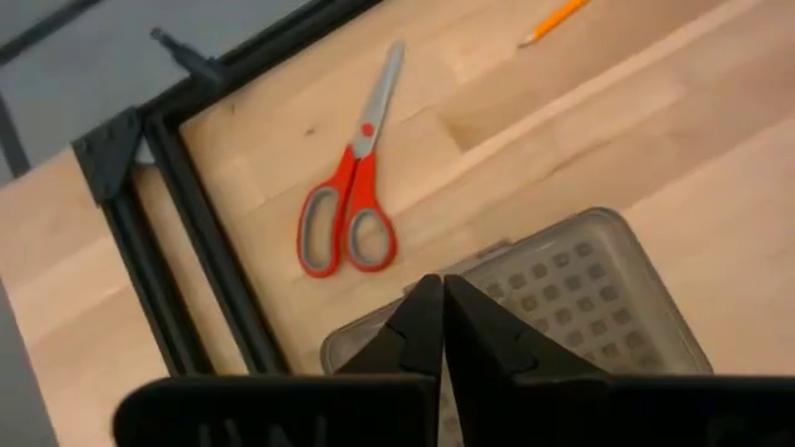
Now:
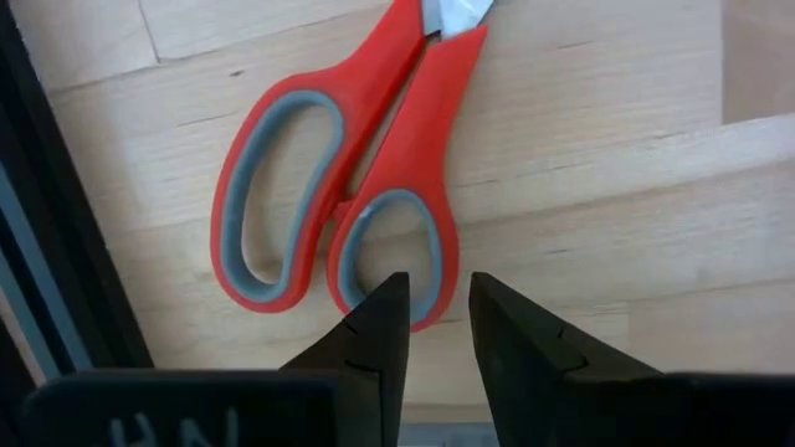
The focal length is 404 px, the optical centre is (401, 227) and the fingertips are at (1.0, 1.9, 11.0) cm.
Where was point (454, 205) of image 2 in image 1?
[384, 210]
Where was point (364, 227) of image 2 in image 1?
[355, 229]
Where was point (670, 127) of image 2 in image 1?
[447, 159]
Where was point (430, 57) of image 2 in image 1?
[359, 166]
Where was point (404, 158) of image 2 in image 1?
[361, 198]
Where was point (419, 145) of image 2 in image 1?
[364, 192]
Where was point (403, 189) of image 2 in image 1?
[364, 208]
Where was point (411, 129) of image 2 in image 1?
[360, 188]
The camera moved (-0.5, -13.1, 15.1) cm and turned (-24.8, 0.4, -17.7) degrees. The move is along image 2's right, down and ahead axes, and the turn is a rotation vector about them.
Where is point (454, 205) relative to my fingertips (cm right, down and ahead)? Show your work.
Same point in image 1: (384, 210)
Lens distortion: small
Corrected for the turn = (384, 210) rotated by (24.8, -0.4, 17.7) degrees = (415, 17)
Shift in y = 17 - 205 = -188 px
Pixels from centre = 17 - 227 = -210 px
Depth = (focal length · move down - pixels from centre · move ahead) / shift = (404 · (-13.1) - (-210) · 15.1) / (-188) = (-5292.4 - (-3171)) / (-188) = -2121.4 / (-188) = 11.3 cm
Right of the camera = (x - centre x) · depth / focal length = (454 - 401) · 11.3 / 404 = 1.5 cm
Down from the camera = (y - centre y) · depth / focal length = (205 - 227) · 11.3 / 404 = -0.6 cm
Offset = (right, down, depth) - fingertips = (1.5, -0.6, 11.3) - (1.0, 1.9, 11.0) = (0.5, -2.5, 0.3) cm
Between the fingers? no
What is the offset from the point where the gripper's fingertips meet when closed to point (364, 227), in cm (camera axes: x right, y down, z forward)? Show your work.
Same point in image 1: (355, 229)
Lens distortion: small
Corrected for the turn = (355, 229) rotated by (24.8, -0.4, 17.7) degrees = (378, 29)
Shift in y = 29 - 227 = -198 px
Pixels from centre = 29 - 227 = -198 px
Depth = (focal length · move down - pixels from centre · move ahead) / shift = (404 · (-13.1) - (-198) · 15.1) / (-198) = (-5292.4 - (-2989.8)) / (-198) = -2302.6 / (-198) = 11.6 cm
Right of the camera = (x - centre x) · depth / focal length = (364 - 401) · 11.6 / 404 = -1.1 cm
Down from the camera = (y - centre y) · depth / focal length = (227 - 227) · 11.6 / 404 = 0.0 cm
Offset = (right, down, depth) - fingertips = (-1.1, 0.0, 11.6) - (1.0, 1.9, 11.0) = (-2.1, -1.9, 0.6) cm
Between the fingers? maybe
